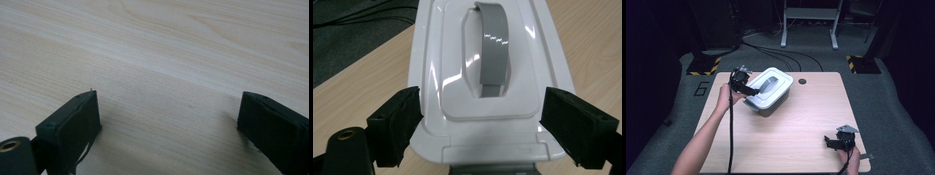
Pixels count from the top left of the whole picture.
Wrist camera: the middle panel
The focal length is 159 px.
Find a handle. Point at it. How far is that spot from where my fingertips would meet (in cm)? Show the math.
Where the fingertips would meet: at (480, 97), depth ~ 11.4 cm
Handle: at (493, 47), depth ~ 14.8 cm
Ahead = object depth - fingertip depth = 14.8 - 11.4 = 3.4 cm
Right of the fingertips ~ 1.5 cm
Down from the fingertips ~ -4.5 cm
Straight-line distance = sqrt(ahead**2 + right**2 + down**2) = sqrt(3.4**2 + 1.5**2 + (-4.5)**2) = 5.8 cm
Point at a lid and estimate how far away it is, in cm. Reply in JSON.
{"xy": [433, 73], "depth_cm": 17.5}
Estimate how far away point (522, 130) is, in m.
0.155
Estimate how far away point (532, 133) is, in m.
0.152
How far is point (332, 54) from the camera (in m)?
1.157
